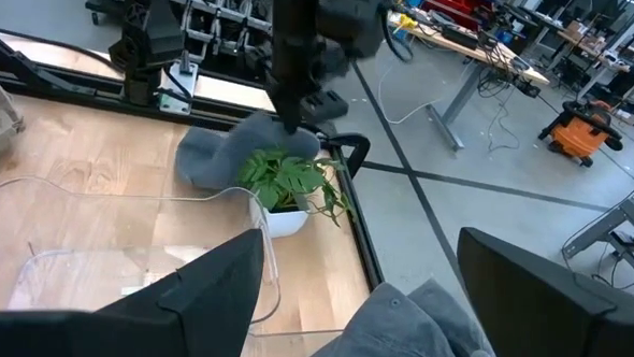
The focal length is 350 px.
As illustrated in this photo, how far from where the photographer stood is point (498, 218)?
2426 mm

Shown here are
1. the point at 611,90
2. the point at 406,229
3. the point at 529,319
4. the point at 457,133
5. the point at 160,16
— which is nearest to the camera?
the point at 529,319

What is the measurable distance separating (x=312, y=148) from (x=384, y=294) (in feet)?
0.882

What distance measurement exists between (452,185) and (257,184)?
2371 mm

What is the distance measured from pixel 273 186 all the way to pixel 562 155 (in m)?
4.473

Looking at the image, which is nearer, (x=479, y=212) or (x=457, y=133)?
(x=479, y=212)

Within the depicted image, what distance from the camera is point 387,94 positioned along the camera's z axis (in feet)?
10.943

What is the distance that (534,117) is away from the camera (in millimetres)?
4560

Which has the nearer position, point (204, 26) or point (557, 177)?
point (204, 26)

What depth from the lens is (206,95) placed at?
2.351 feet

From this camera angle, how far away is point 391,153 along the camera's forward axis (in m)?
2.578

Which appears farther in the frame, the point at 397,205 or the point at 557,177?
the point at 557,177

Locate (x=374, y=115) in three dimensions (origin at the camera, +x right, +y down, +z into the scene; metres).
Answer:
(0.496, -0.537, 2.945)

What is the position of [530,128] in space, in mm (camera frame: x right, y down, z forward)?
(2633, -615, 4154)

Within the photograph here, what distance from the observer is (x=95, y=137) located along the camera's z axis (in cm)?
55.3

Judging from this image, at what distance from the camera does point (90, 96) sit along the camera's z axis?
589 millimetres

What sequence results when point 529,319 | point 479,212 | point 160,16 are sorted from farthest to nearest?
point 479,212 → point 160,16 → point 529,319

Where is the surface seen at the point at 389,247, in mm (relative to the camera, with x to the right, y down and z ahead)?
(392, 373, 1835)

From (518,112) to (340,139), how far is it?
15.232 ft

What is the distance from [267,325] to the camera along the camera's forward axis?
16.48 inches

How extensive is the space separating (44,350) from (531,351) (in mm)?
84

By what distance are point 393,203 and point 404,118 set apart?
1.195 m

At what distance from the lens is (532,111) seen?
15.523 feet
